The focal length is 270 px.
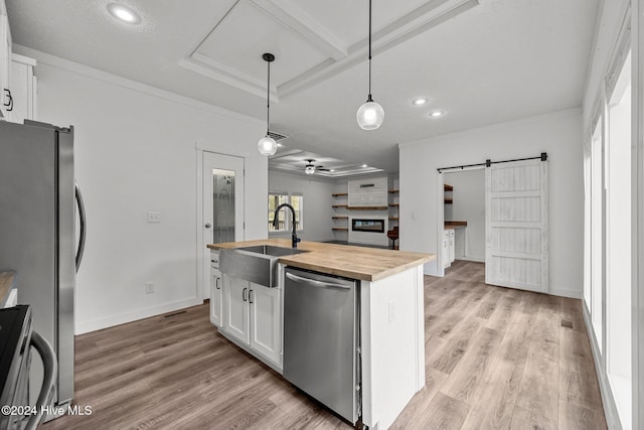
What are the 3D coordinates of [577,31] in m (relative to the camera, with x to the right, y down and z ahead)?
(2.01, -1.45, 2.16)

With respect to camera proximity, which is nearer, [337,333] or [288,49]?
[337,333]

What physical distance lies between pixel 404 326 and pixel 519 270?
356 cm

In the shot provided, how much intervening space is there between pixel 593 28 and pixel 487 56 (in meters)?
0.70

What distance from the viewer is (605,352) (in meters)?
1.68

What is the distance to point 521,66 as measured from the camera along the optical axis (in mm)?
2682

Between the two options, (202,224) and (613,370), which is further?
(202,224)

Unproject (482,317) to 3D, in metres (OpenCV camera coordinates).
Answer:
(1.82, 1.17, 3.10)

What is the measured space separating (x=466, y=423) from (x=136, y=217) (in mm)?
3469

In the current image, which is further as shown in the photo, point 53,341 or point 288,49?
point 288,49

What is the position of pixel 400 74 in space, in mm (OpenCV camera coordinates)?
(811, -1446, 2803)

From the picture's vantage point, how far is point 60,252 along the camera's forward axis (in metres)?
1.54

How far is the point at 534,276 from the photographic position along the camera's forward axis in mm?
4035

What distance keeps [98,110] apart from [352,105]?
9.35ft

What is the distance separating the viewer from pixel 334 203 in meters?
11.2

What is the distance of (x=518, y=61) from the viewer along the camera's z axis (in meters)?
2.59

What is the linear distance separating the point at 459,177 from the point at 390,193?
281 cm

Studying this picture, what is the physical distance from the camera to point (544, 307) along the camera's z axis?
134 inches

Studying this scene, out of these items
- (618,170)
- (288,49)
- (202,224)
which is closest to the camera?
(618,170)

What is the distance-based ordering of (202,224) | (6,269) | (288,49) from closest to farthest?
(6,269) < (288,49) < (202,224)

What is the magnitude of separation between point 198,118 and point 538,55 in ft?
12.3

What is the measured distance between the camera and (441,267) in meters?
5.05

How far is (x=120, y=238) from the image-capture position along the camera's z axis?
2943 mm
